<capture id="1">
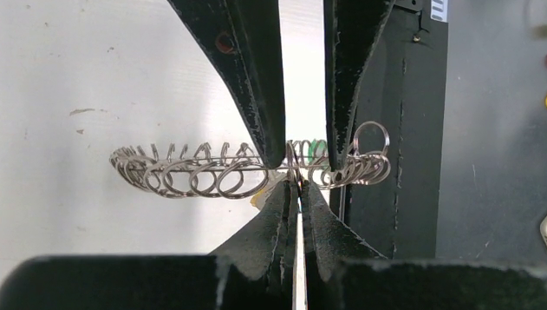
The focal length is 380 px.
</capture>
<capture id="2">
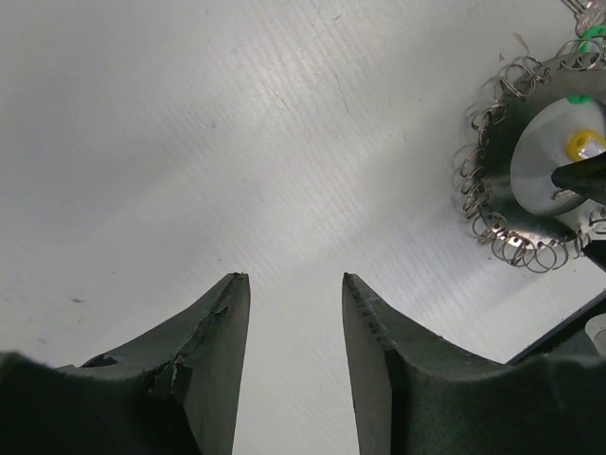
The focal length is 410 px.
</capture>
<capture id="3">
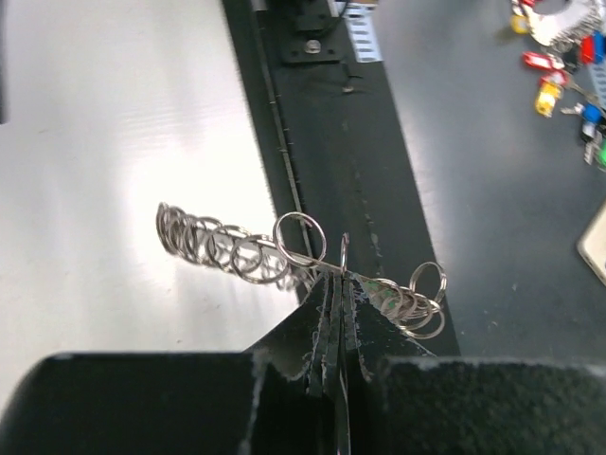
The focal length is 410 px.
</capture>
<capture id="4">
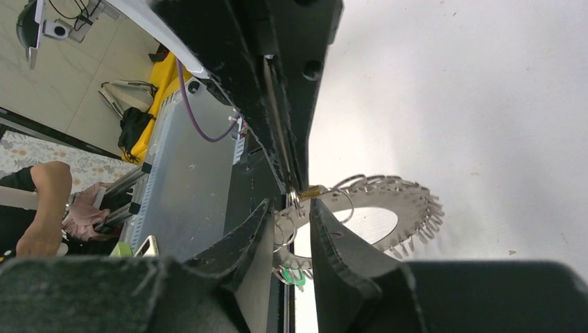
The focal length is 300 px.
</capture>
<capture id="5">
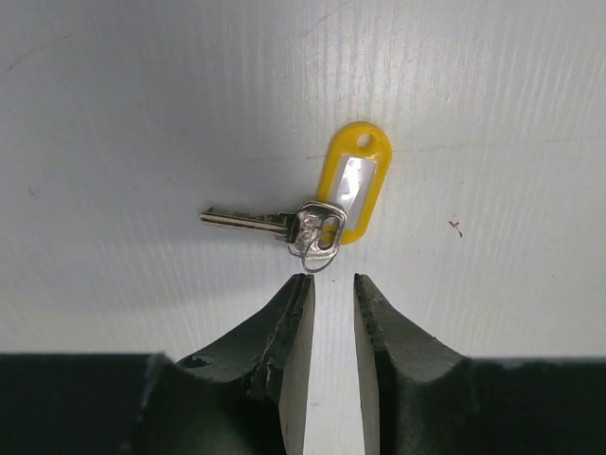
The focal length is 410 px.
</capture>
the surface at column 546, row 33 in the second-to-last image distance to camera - 299mm
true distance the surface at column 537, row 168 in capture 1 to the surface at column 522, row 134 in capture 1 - 61mm
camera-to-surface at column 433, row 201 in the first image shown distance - 447mm
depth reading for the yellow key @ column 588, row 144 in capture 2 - 295mm
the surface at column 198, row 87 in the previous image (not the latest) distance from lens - 861mm
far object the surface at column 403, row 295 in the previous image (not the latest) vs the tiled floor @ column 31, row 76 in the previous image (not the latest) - the tiled floor @ column 31, row 76 in the previous image (not the latest)
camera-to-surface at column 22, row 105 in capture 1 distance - 299mm
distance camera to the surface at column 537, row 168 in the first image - 521mm
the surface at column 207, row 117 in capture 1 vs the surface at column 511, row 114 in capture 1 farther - the surface at column 511, row 114 in capture 1
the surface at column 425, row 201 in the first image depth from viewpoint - 443mm
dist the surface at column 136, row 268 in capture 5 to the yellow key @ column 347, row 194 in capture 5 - 84mm
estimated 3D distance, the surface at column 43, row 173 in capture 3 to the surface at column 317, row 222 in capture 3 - 228mm
